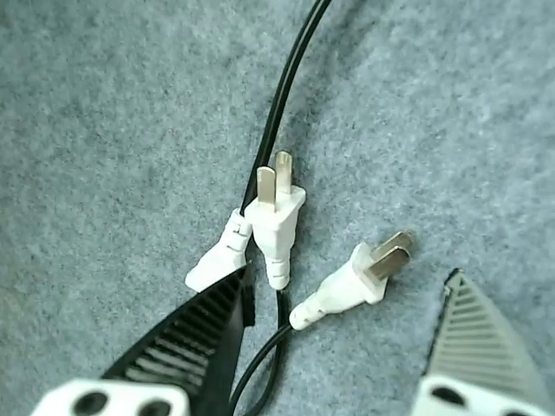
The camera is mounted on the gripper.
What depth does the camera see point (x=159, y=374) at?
0.081 meters, roughly.
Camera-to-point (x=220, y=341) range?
Maybe 0.094 meters.
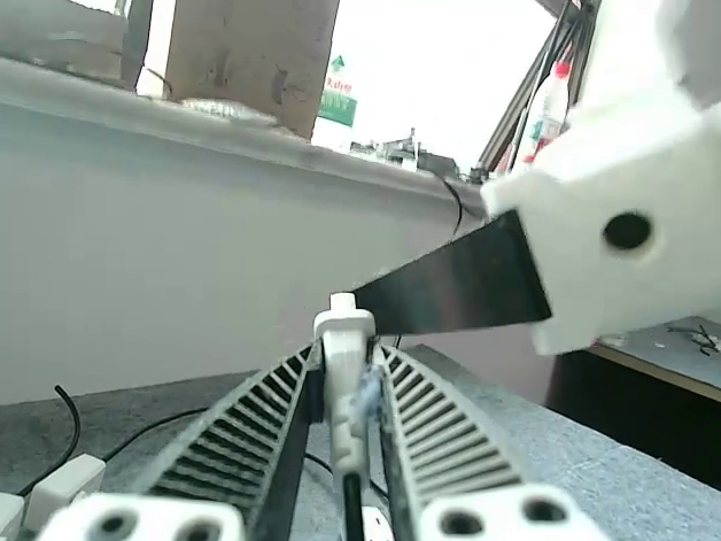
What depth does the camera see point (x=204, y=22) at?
0.442 meters, roughly.
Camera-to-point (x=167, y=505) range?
Maybe 0.073 meters.
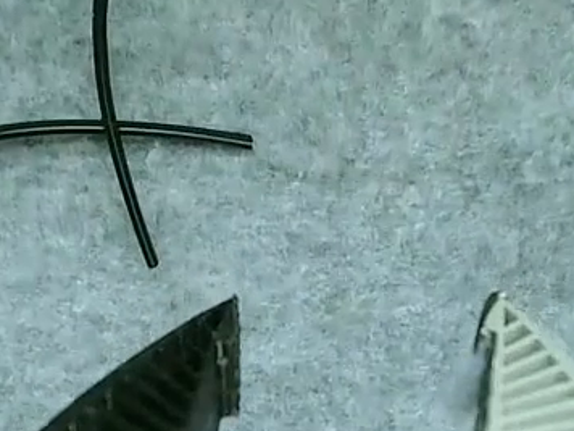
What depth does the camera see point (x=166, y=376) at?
0.110 meters, roughly.
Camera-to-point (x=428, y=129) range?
Maybe 0.208 meters.
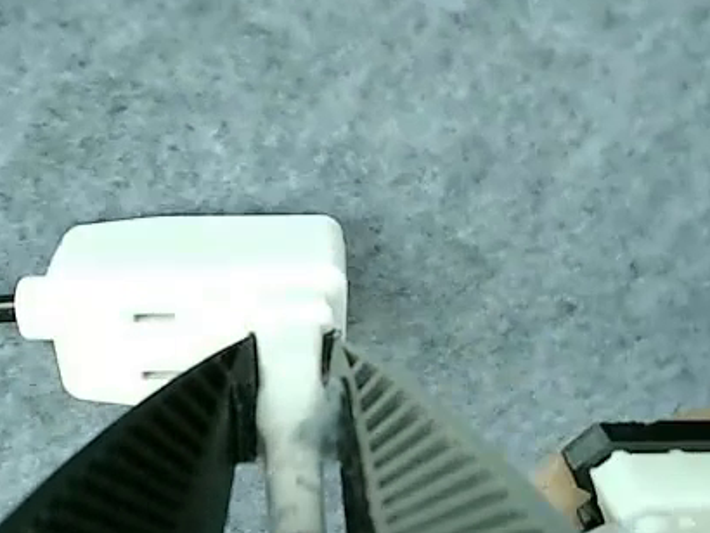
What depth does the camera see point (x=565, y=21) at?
0.130 meters, roughly.
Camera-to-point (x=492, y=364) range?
Maybe 0.176 meters.
